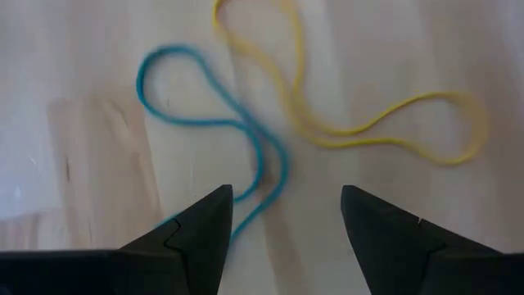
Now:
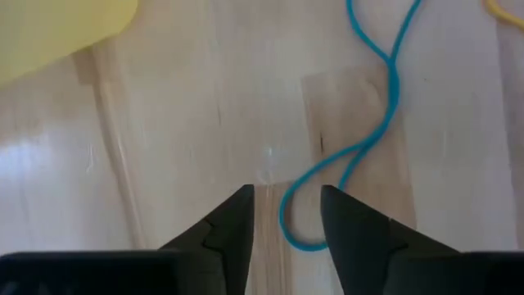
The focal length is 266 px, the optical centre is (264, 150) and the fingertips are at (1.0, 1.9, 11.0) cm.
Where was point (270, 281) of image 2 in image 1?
out of view
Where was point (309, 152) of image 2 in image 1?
[54, 183]
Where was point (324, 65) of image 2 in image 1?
[72, 90]
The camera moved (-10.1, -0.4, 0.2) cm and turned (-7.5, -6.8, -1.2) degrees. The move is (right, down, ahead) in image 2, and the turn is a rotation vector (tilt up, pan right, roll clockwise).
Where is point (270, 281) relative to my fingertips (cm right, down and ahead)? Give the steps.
Same point in image 1: out of view, so can't triangulate
Depth by eye ~ 13.5 cm
Right of the camera = (x - centre x) * depth / focal length = (270 - 264) * 13.5 / 266 = 0.3 cm
Down from the camera = (y - centre y) * depth / focal length = (281 - 150) * 13.5 / 266 = 6.6 cm
From the fingertips = (right, down, depth) - fingertips = (0.3, 6.6, 13.5) - (1.0, 1.9, 11.0) = (-0.7, 4.7, 2.5) cm
If I closed now, would that point be between the fingertips? no
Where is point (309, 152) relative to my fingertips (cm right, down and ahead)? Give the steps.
Same point in image 1: (54, 183)
Lens distortion: small
Without the rotation = (54, 183) rotated by (7.5, 6.8, 1.2) degrees = (102, 143)
Disparity in x = 102 - 309 = -207 px
Pixels from centre = 102 - 264 = -162 px
Depth = (focal length * move right - pixels from centre * move ahead) / disparity = (266 * (-10.1) - (-162) * 0.2) / (-207) = (-2686.6 - (-32.4)) / (-207) = -2654.2 / (-207) = 12.8 cm
Right of the camera = (x - centre x) * depth / focal length = (309 - 264) * 12.8 / 266 = 2.2 cm
Down from the camera = (y - centre y) * depth / focal length = (152 - 150) * 12.8 / 266 = 0.1 cm
From the fingertips = (right, down, depth) - fingertips = (2.2, 0.1, 12.8) - (1.0, 1.9, 11.0) = (1.2, -1.8, 1.8) cm
If I closed now, would that point be between the fingertips? no
